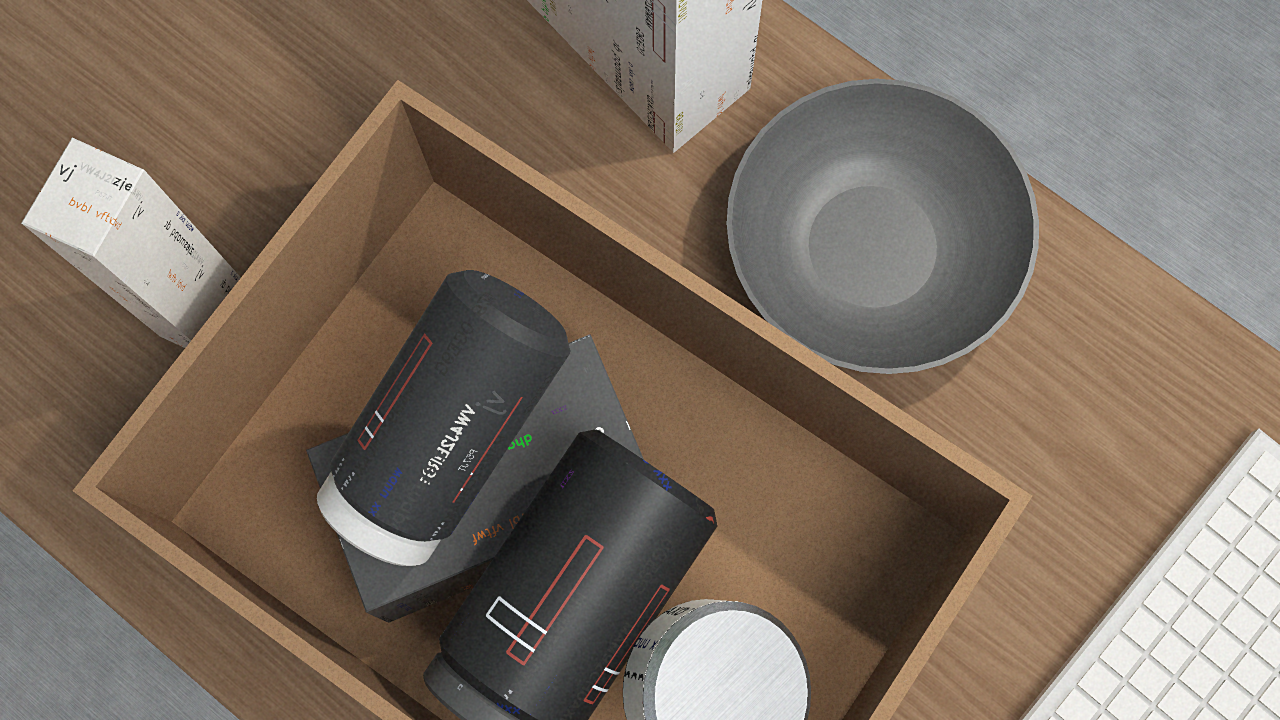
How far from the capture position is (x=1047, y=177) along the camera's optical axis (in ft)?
5.909

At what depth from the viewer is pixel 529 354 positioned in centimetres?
68.8

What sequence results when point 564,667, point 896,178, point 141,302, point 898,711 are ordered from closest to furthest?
point 564,667 < point 141,302 < point 898,711 < point 896,178

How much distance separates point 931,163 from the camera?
87.7 cm

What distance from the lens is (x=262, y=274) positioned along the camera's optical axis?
75.3 centimetres

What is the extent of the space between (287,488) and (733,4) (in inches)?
14.17

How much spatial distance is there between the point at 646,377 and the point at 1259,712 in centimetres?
37.2

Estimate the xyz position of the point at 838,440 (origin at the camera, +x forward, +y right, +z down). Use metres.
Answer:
(0.826, 0.108, 0.044)

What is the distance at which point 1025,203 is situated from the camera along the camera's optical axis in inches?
33.08

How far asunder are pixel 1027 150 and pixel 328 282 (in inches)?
46.51

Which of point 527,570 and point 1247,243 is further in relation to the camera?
point 1247,243

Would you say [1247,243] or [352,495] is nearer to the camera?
[352,495]

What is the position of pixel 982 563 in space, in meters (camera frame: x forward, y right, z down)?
(0.713, 0.162, 0.096)

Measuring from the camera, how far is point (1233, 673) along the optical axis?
0.799 meters

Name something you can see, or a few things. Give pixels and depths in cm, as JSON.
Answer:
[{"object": "jar", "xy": [570, 588], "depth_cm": 69.0}]

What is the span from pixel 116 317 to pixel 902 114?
46.8cm

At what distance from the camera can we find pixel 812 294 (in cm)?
86.7

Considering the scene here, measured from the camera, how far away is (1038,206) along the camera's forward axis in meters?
0.883
